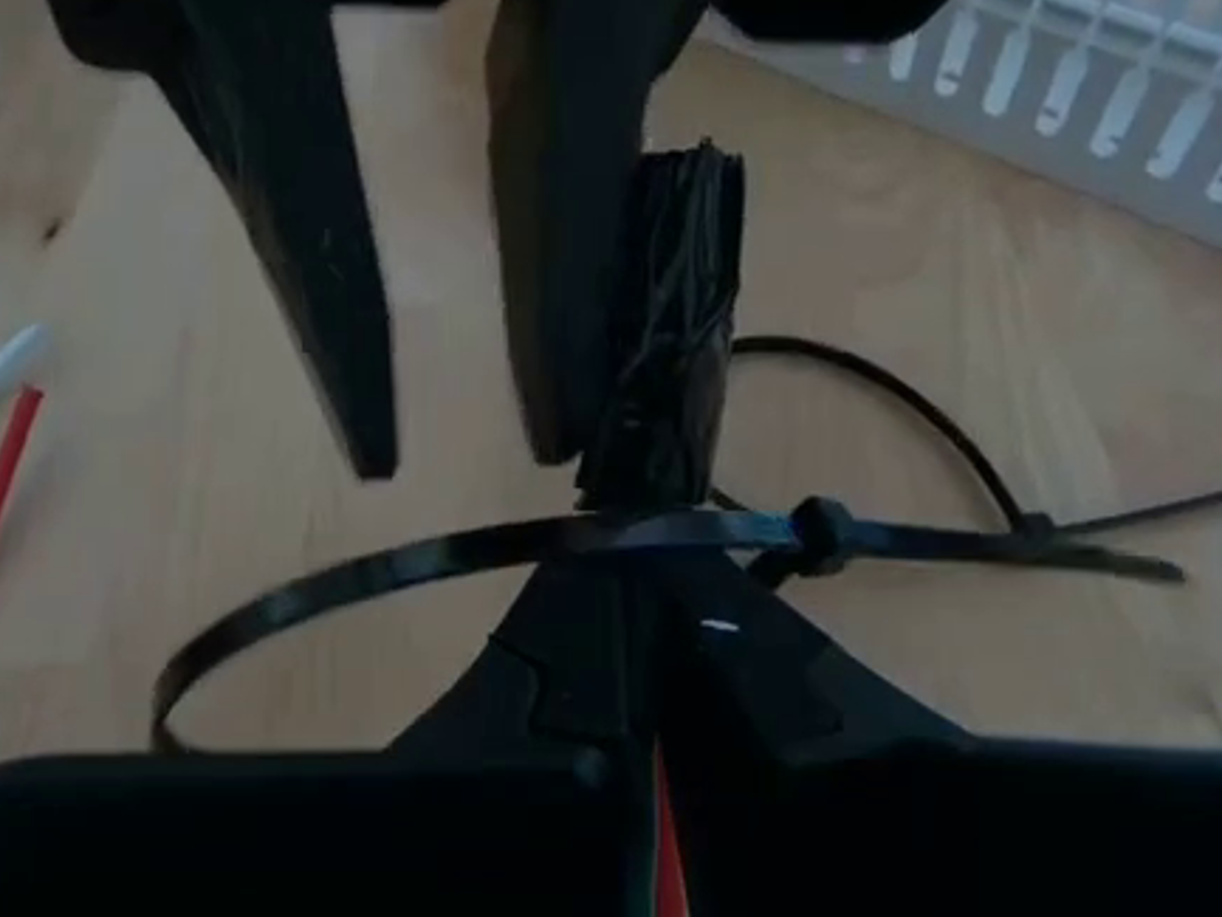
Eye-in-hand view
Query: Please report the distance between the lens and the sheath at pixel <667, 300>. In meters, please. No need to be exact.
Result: From the lens, the sheath at pixel <667, 300> is about 0.10 meters away.
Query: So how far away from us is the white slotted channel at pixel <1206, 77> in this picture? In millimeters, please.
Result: From where the picture was taken, the white slotted channel at pixel <1206, 77> is about 206 millimeters away.
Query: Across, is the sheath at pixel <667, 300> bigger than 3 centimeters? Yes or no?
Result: No
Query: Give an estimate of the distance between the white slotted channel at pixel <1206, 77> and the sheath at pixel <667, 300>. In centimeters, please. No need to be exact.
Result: A string stretched from the white slotted channel at pixel <1206, 77> to the sheath at pixel <667, 300> would measure 18 centimeters.
